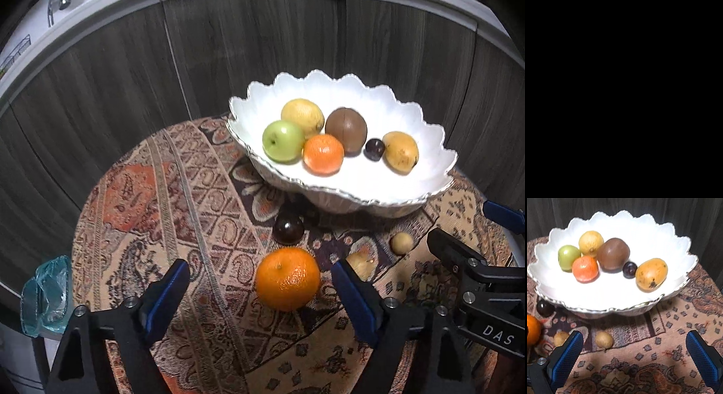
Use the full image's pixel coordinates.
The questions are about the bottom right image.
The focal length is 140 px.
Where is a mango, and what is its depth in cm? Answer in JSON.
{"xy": [651, 274], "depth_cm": 20.4}
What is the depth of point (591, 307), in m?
0.201
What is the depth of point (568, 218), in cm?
41.2
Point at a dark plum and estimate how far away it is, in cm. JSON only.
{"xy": [544, 308], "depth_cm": 18.3}
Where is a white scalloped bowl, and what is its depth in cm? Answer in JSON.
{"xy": [610, 299], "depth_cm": 21.6}
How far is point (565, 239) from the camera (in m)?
0.263
